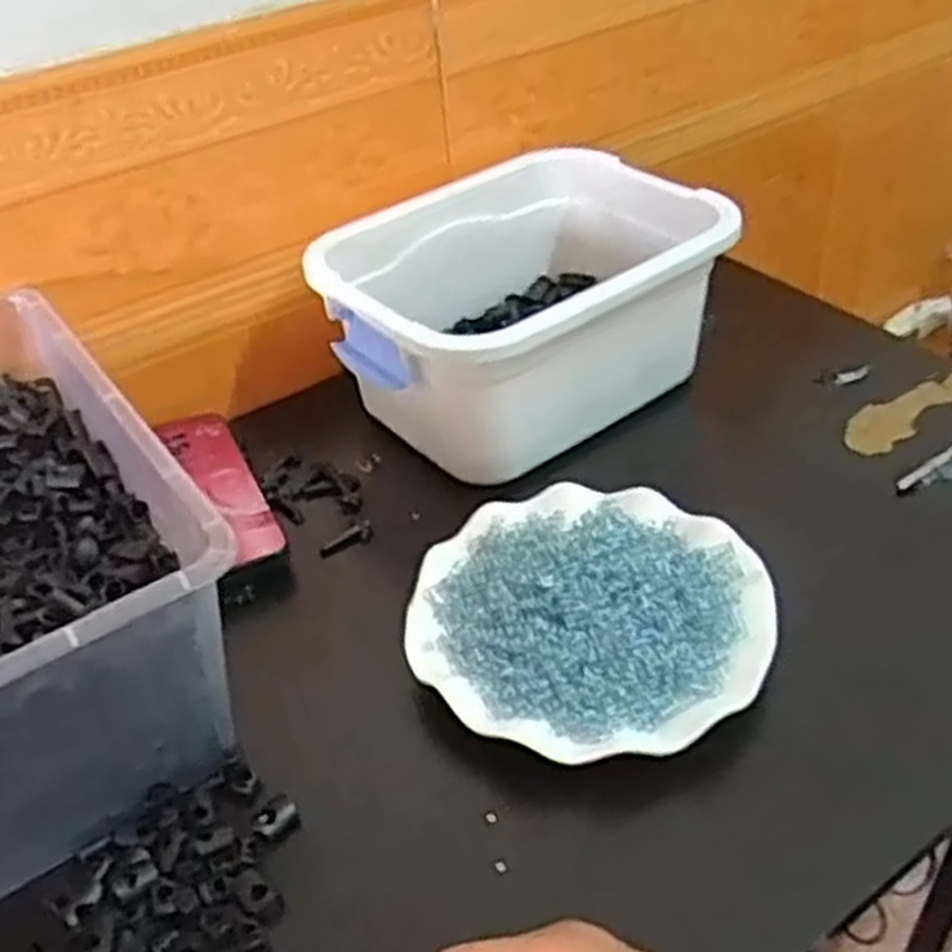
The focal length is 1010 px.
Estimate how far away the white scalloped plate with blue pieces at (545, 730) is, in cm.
53.6
